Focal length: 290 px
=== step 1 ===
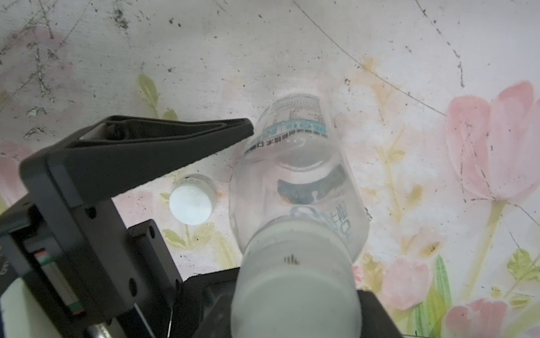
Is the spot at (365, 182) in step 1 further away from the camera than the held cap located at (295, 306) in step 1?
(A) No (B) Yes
B
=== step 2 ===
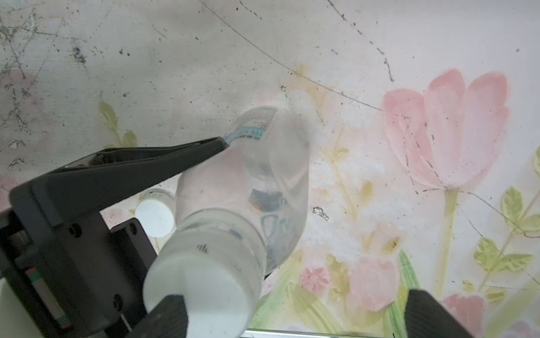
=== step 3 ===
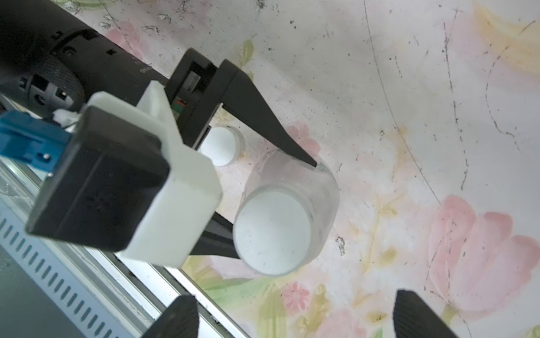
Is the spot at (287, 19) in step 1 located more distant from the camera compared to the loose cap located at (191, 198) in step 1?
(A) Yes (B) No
B
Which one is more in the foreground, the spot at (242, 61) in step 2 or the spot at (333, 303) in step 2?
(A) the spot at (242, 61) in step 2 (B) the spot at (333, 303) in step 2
A
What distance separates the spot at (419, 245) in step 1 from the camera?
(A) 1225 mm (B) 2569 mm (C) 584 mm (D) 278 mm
D
